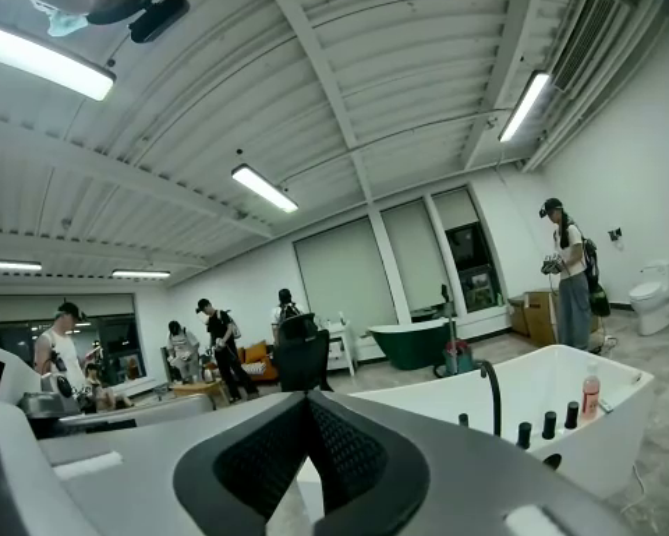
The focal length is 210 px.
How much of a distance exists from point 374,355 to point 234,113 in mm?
3767

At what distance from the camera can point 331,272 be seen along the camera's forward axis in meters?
3.906

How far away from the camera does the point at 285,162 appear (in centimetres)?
231.3

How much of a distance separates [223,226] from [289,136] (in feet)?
6.720

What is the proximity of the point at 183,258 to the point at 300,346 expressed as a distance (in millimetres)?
3786

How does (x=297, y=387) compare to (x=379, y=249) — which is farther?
(x=379, y=249)

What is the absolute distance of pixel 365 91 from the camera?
165.4cm

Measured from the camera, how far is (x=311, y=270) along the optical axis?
401.4 centimetres

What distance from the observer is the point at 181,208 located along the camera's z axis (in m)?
2.356

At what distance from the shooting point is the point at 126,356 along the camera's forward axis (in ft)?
10.582

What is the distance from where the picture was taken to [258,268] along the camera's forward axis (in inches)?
161.19

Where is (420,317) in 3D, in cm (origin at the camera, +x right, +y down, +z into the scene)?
(146.9, 82.0, 343.3)

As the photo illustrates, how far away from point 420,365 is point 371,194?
108.38 inches

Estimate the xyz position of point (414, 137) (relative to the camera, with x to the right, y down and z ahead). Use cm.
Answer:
(105.6, -167.7, 246.2)

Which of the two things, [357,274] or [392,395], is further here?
[357,274]

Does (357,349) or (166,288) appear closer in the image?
(357,349)

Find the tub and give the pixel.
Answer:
[559, 413]

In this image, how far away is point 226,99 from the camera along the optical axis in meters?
1.299
